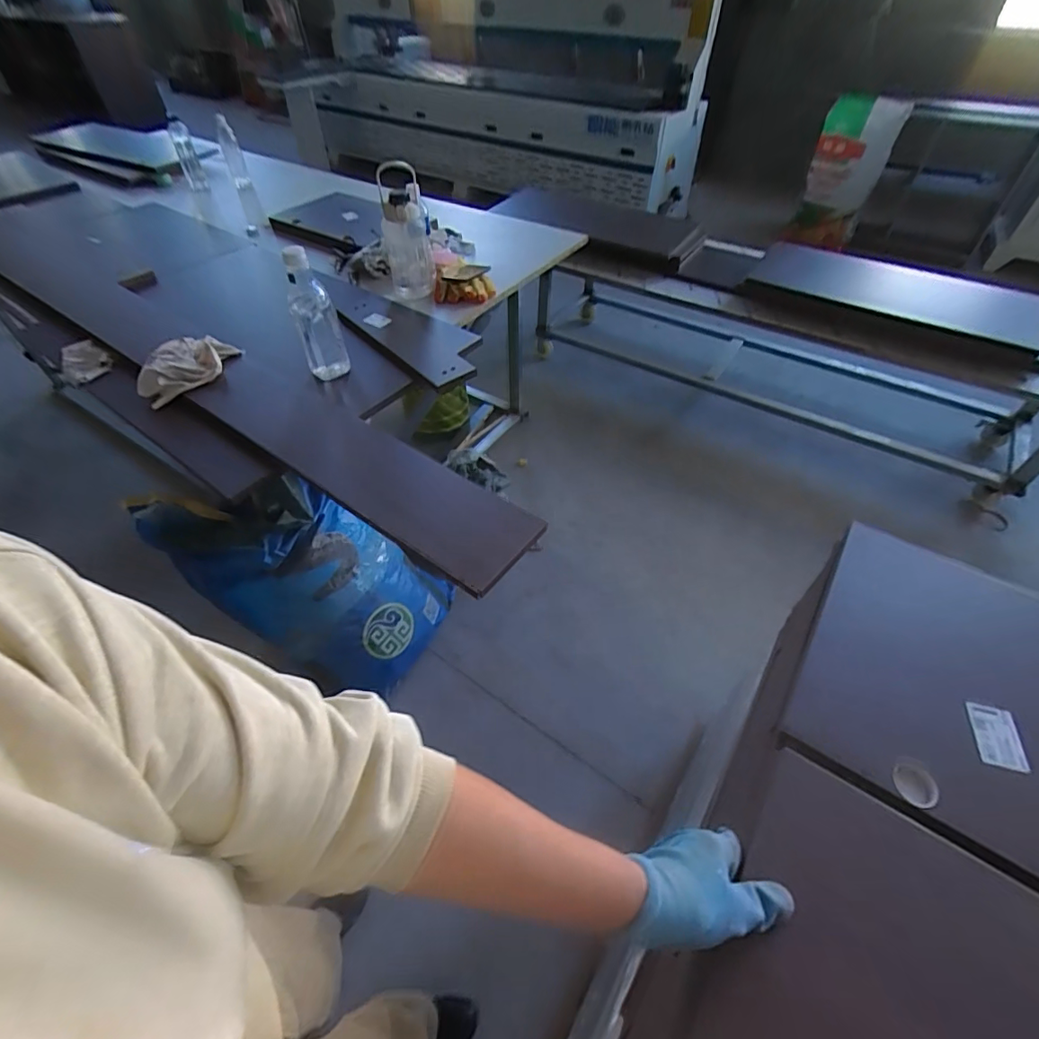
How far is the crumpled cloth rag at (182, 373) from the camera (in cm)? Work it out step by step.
Edge pixels: (139, 395), (235, 347)
Physical size ≈ 22.5 cm
Apparent size = √((235 − 139)² + (395 − 347)²) = 107 px
Focal length ≈ 510 px
Distance from the camera = focal length × physical size ÷ apparent size = 510 × 22.5 ÷ 107 = 107.2 cm
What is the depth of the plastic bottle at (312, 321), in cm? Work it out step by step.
Edge pixels: (290, 245), (335, 379)
Physical size ≈ 28.7 cm
Apparent size = √((335 − 290)² + (379 − 245)²) = 141 px
Distance from the camera = focal length × physical size ÷ apparent size = 510 × 28.7 ÷ 141 = 103.8 cm
